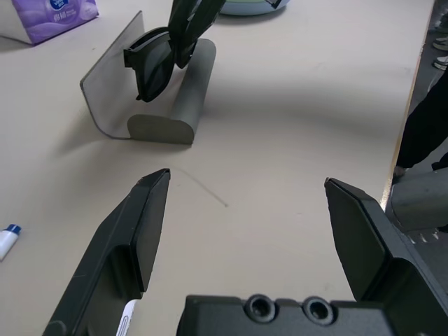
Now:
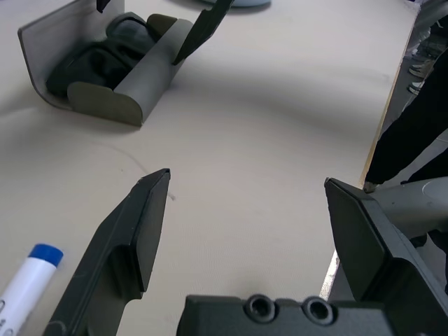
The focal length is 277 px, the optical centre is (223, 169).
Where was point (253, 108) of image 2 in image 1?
[284, 117]
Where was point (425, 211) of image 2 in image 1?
out of view
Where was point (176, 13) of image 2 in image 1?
hidden
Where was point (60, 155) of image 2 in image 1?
[128, 177]
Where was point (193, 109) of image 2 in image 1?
[230, 124]
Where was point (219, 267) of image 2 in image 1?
[273, 261]
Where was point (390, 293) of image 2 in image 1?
on the gripper
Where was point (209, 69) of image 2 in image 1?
[239, 83]
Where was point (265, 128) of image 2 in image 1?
[297, 135]
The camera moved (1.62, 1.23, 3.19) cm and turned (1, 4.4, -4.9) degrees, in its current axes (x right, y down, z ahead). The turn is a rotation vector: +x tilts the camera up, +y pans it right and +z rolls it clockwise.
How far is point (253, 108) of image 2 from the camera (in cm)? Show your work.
Match in image 1: (284, 117)
Lens distortion: small
Without the rotation = (284, 117) rotated by (-1, -4.4, 4.9) degrees = (266, 127)
Parallax in y = 127 - 108 = 19 px
Pixels from centre = 127 - 169 = -42 px
Depth = (focal length * move down - pixels from centre * move ahead) / parallax = (277 * 1.23 - (-42) * 3.19) / 19 = (340.71 - (-133.98)) / 19 = 474.69 / 19 = 25.0 cm
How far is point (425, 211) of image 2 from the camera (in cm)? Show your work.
Match in image 1: out of view, so can't triangulate
Depth ~ 38.3 cm
